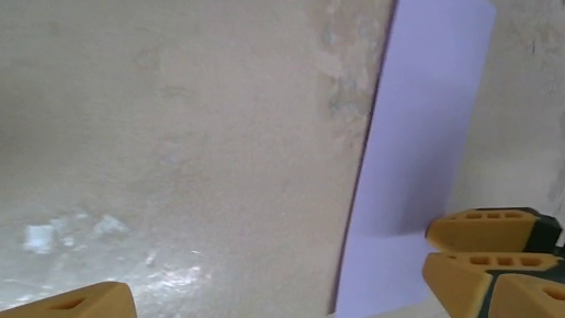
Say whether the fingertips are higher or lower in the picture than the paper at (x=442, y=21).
lower
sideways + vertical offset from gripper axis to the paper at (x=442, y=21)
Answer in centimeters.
right 8.0; up 2.4
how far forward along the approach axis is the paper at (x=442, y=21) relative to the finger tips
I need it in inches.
7.5
